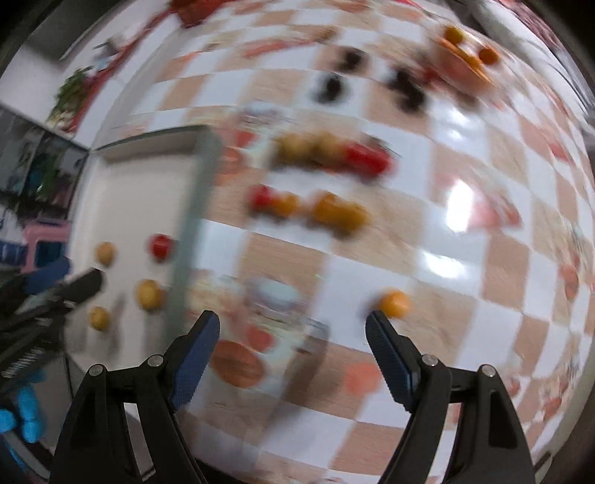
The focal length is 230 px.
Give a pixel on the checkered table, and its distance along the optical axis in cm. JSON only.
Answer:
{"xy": [465, 260], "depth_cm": 15.3}

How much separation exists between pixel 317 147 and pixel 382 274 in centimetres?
11.1

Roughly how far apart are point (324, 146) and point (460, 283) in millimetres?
159

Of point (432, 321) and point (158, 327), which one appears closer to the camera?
point (432, 321)

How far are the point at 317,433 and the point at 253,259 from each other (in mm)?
170

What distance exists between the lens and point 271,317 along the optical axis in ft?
0.590

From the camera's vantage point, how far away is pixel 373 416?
6.08 inches

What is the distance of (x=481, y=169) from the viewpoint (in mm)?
155

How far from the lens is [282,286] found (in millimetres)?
180

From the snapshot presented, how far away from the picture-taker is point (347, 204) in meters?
0.161

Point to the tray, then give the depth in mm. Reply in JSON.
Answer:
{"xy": [193, 209], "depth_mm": 171}

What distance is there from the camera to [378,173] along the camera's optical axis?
6.57 inches

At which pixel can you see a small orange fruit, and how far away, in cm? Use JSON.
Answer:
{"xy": [394, 303], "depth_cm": 14.7}

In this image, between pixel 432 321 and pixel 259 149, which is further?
pixel 259 149

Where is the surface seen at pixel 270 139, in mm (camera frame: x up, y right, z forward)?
(109, -21, 196)

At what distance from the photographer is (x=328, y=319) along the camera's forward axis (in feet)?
0.563

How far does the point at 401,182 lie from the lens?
0.170m

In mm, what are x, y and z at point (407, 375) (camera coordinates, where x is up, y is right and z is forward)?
(-42, 39, 63)

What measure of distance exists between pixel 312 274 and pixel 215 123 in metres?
0.190
